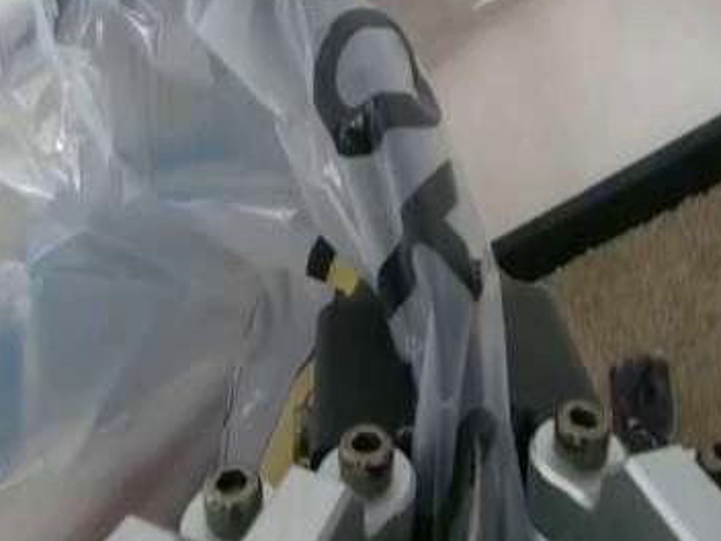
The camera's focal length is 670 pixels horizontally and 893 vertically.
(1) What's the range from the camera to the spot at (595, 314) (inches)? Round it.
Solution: about 21 inches
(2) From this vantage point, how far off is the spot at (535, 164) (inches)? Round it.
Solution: about 20 inches
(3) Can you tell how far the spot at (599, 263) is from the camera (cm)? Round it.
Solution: about 54 centimetres
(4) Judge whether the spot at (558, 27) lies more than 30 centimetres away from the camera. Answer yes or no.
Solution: yes
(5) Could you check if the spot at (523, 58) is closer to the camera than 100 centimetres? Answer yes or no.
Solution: yes
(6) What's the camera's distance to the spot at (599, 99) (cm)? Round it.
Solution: about 46 centimetres
